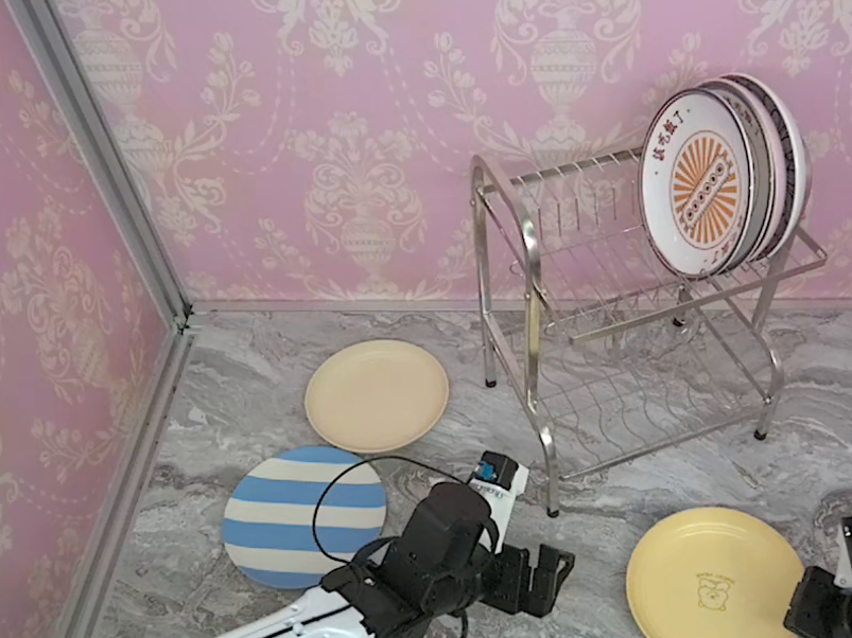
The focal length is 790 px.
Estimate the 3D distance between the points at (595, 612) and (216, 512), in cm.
49.2
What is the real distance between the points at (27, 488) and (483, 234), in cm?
60.3
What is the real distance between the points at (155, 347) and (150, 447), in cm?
21.8
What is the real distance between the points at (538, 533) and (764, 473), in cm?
31.4
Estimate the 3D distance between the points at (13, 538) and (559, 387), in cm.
66.7
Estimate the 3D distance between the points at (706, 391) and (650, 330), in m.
0.136
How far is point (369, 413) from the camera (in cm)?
108.3
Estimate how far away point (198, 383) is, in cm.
114.7
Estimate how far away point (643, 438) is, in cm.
101.0
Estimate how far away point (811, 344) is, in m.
1.197
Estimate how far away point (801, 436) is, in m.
1.079
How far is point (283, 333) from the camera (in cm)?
120.6
